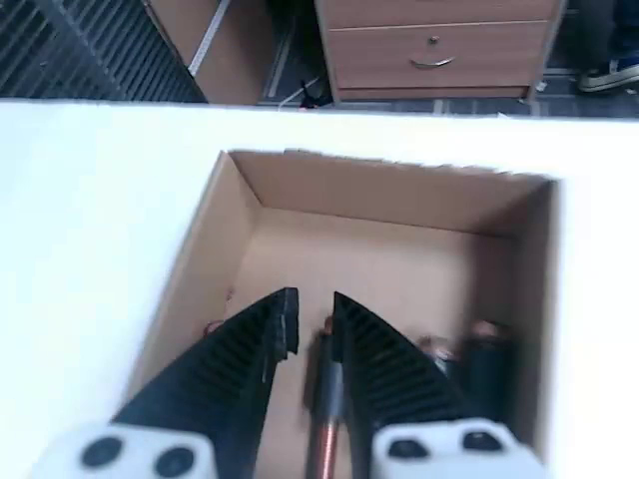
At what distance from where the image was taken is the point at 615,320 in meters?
0.206

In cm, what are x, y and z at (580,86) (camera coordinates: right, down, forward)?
(64.6, -39.5, 116.0)

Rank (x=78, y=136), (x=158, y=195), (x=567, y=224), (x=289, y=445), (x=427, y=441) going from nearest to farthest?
(x=427, y=441), (x=289, y=445), (x=567, y=224), (x=158, y=195), (x=78, y=136)

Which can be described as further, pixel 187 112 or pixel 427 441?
pixel 187 112

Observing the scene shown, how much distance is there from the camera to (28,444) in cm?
22.4

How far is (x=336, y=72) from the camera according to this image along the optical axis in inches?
47.43

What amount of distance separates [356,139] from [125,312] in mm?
166

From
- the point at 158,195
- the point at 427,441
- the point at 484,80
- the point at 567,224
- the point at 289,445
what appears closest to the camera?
the point at 427,441

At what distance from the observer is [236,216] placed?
0.757ft

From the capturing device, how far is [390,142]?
0.879ft

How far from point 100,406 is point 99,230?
0.344 feet

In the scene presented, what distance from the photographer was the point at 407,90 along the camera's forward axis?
122.1cm

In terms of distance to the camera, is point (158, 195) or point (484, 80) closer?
point (158, 195)

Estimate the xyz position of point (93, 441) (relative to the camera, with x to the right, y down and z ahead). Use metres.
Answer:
(-0.039, 0.033, 0.074)

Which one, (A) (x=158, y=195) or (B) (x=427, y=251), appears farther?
(A) (x=158, y=195)

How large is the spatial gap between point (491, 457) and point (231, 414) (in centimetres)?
4.6

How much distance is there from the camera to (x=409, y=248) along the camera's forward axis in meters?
0.234

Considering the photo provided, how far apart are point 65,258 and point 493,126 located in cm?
26.3

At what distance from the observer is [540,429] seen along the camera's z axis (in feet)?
0.486

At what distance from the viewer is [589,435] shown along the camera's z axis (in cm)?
19.0

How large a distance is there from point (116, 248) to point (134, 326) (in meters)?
0.052

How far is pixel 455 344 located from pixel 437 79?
42.98 inches

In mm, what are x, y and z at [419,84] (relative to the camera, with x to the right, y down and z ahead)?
(242, -414, 1201)
